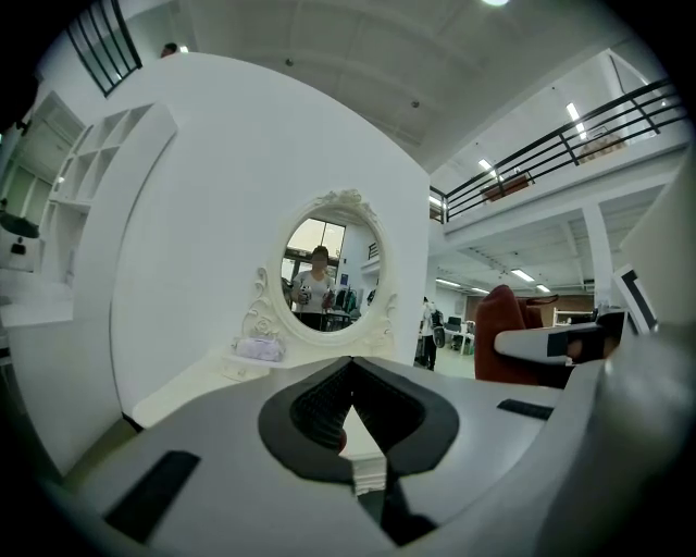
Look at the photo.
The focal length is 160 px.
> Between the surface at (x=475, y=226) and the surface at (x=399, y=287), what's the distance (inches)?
93.0
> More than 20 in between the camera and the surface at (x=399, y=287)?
yes
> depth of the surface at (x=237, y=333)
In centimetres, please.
51.4
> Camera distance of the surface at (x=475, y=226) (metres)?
2.110
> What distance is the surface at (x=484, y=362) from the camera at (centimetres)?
13.7
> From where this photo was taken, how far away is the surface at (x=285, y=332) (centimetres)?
55.8
